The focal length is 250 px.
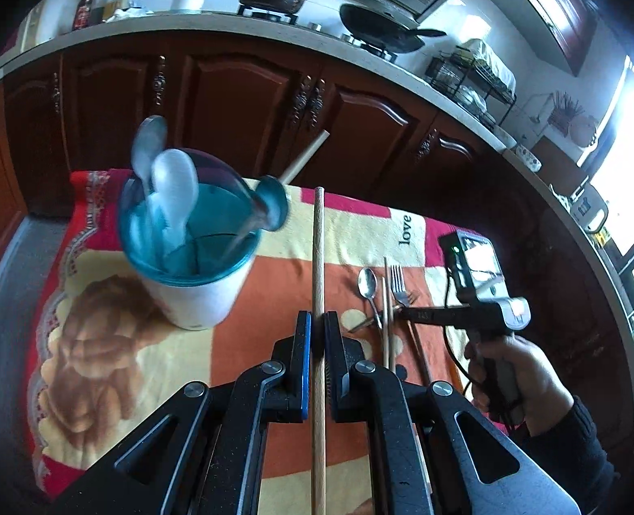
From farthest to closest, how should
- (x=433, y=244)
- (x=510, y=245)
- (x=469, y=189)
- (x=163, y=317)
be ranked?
(x=469, y=189) → (x=510, y=245) → (x=433, y=244) → (x=163, y=317)

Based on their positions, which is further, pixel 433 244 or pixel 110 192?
pixel 433 244

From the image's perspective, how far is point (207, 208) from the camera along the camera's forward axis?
209 mm

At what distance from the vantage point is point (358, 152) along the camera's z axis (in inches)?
29.21

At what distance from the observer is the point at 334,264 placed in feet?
1.19

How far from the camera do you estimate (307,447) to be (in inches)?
7.67

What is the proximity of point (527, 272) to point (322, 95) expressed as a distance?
34.70 inches

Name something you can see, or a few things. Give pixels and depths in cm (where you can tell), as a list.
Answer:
- long wooden chopstick (318, 246): 14.8 cm
- pan (379, 26)

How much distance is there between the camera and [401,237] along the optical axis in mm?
417

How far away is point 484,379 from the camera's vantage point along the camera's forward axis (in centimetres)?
19.4

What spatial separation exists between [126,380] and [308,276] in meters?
0.26

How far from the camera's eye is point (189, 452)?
4.2 centimetres

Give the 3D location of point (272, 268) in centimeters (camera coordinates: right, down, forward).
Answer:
(-5.7, 1.5, 31.8)

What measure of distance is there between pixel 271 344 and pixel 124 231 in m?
0.18

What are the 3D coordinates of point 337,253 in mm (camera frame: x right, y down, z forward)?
(31, -5, 370)

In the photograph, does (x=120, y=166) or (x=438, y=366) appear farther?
(x=120, y=166)

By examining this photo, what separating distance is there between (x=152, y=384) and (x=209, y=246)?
14.7 cm

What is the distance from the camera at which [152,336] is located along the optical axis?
208mm
